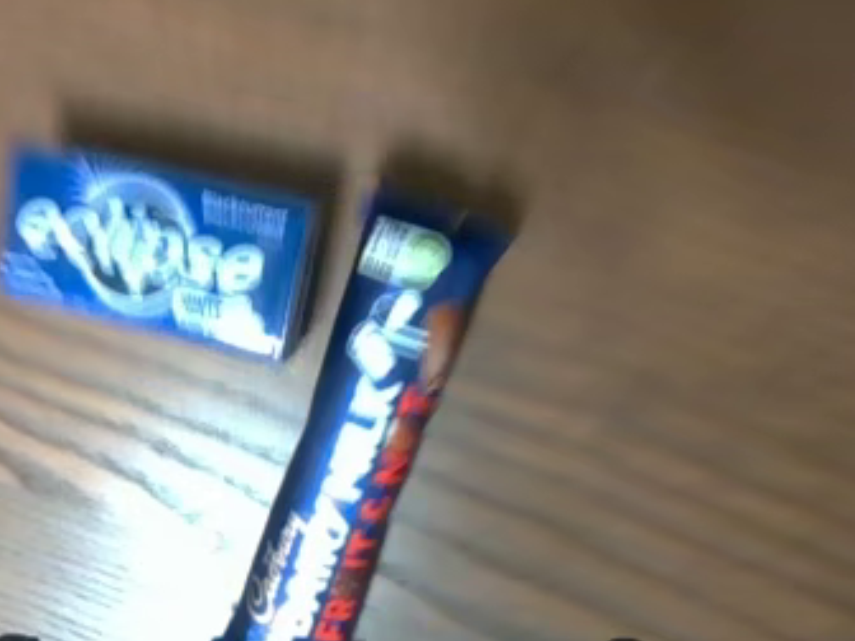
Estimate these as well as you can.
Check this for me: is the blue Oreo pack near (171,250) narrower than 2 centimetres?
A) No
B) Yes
A

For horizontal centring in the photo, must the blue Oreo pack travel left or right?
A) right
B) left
A

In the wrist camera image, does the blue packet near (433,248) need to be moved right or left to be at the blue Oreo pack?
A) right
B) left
B

